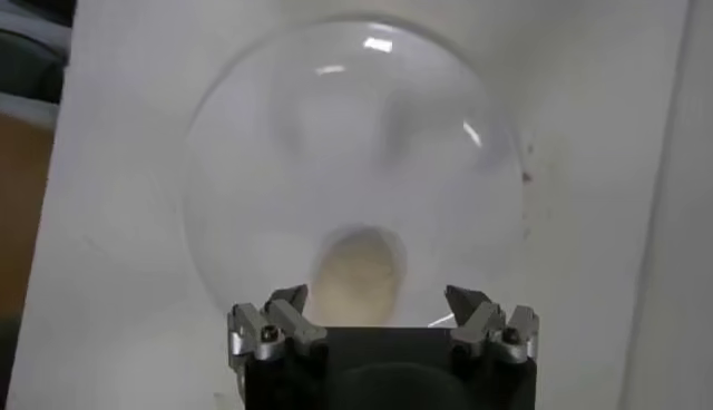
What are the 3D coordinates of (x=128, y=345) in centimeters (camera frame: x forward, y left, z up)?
(33.3, 21.4, -12.8)

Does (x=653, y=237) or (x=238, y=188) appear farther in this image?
(x=653, y=237)

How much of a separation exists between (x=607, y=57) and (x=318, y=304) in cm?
38.4

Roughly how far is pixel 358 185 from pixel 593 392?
332 millimetres

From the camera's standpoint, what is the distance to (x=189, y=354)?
1.112 feet

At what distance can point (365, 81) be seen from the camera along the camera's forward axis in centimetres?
33.4

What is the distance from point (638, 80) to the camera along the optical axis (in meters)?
0.375

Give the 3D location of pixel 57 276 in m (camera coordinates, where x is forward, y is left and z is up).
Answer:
(0.327, 0.274, -0.063)

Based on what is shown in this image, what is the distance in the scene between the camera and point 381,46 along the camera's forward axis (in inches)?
12.72

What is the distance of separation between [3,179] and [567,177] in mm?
1265

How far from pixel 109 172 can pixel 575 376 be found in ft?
1.649

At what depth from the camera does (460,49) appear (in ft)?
1.166

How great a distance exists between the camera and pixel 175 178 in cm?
33.4

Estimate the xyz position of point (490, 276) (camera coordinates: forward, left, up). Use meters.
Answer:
(0.352, -0.126, -0.068)

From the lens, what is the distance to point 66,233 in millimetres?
327

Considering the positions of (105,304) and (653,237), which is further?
(653,237)

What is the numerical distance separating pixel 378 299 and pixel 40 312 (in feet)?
1.003

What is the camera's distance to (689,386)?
325mm

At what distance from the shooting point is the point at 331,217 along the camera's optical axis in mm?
345

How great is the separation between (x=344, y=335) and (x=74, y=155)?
12.52 inches
